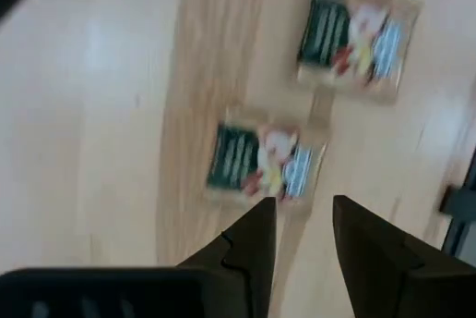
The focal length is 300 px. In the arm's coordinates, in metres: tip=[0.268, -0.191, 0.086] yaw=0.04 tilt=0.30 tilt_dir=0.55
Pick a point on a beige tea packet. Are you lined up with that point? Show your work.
Beige tea packet: pixel (352, 55)
Going straight down, the gripper lands at: (260, 161)
Offset right in the image ≈ 0.061 m
Offset up in the image ≈ 0.067 m
Image right, in the arm's axes = (cos(yaw), sin(yaw)) = (cos(0.04), sin(0.04)) = (0.999, 0.040)
Image up, in the arm's axes = (-sin(yaw), cos(yaw)) = (-0.040, 0.999)
Move = offset right × image right + offset up × image up = 0.061 × (0.999, 0.040) + 0.067 × (-0.040, 0.999) = (0.058, 0.069) m
Goal = tip + move = (0.268, -0.191) + (0.058, 0.069) = (0.326, -0.122) m
Distance to move = √(0.058² + 0.069²) = 0.090 m
Lined up (within 0.02 m)? 0.090 ≥ 0.02, so no
